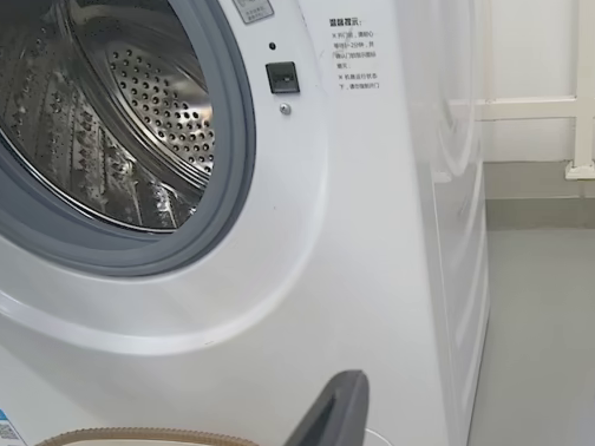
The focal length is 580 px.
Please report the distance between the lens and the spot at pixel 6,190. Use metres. Close to 0.604 m.
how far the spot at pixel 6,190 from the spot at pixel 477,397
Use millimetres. Around 545 mm, point to point.
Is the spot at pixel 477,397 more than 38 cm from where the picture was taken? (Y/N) Y
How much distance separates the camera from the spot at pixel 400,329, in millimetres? It's 470 mm away.
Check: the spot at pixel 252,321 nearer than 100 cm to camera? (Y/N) Y
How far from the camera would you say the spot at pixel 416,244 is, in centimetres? Depth: 43.2 cm.
